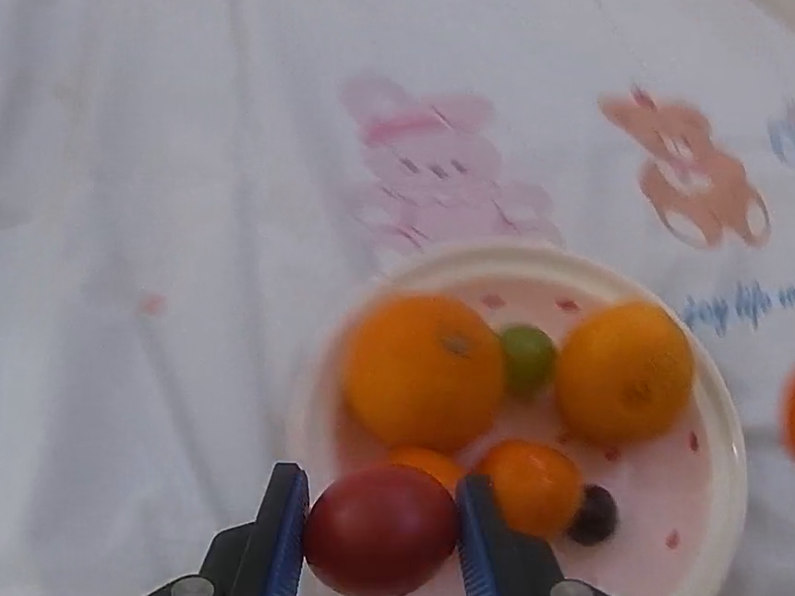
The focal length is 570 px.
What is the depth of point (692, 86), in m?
0.362
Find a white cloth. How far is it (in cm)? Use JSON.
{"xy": [81, 268], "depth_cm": 24.3}
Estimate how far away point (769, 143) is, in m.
0.339
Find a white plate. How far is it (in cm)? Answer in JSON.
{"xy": [723, 453], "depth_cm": 22.0}
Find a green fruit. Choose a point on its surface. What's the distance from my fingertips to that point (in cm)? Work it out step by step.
Where the fingertips would meet: pixel (377, 491), depth ≈ 13.1 cm
Green fruit: pixel (526, 358), depth ≈ 23.2 cm
Ahead = object depth - fingertip depth = 23.2 - 13.1 = 10.1 cm
Right of the fingertips ≈ 6.2 cm
Down from the fingertips ≈ -2.8 cm
Distance = √(ahead² + right² + down²) = √(10.1² + 6.2² + (-2.8)²) = 12.2 cm
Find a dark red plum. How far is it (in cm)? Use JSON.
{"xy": [381, 533], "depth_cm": 10.0}
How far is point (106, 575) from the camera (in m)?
0.178
